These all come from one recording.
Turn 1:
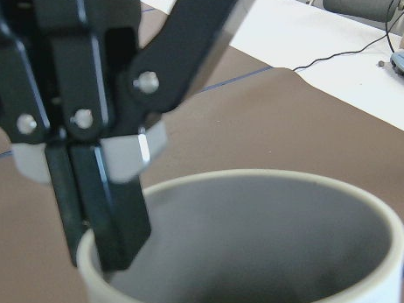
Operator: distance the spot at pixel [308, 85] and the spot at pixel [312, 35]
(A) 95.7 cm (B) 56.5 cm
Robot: (B) 56.5 cm
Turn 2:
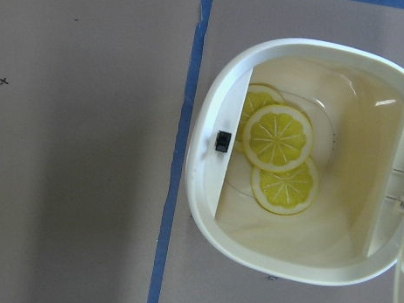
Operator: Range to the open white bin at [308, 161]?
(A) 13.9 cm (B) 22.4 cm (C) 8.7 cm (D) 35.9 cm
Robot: (D) 35.9 cm
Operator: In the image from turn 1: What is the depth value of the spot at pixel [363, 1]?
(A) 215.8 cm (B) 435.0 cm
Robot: (A) 215.8 cm
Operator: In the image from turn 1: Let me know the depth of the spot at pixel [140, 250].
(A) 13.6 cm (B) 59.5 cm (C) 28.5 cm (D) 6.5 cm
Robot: (A) 13.6 cm
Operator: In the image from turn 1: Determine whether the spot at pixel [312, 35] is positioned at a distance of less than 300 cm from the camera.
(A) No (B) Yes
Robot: (B) Yes
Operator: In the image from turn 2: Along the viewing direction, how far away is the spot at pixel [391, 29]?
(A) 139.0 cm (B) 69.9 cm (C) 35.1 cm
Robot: (C) 35.1 cm
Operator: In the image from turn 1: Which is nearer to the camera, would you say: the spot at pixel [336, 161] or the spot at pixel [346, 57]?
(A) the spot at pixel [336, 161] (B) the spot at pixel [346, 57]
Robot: (A) the spot at pixel [336, 161]
